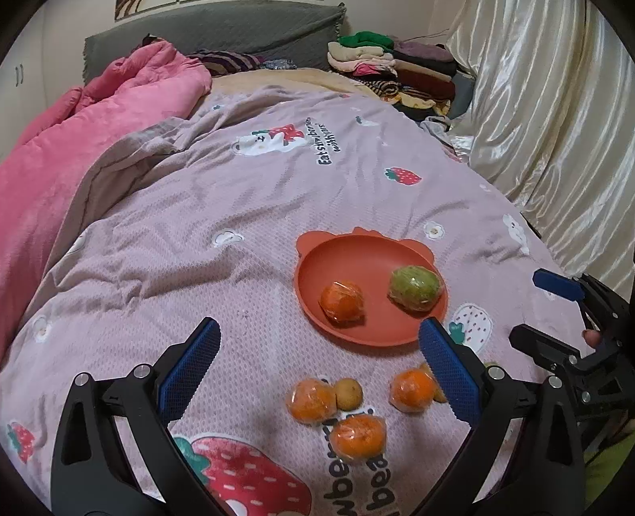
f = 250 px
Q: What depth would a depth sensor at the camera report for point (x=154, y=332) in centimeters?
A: roughly 17.9 centimetres
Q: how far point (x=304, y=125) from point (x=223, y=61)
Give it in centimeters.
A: roughly 116.9 centimetres
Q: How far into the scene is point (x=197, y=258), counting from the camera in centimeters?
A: roughly 22.7 centimetres
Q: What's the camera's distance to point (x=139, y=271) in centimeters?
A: roughly 20.5 centimetres
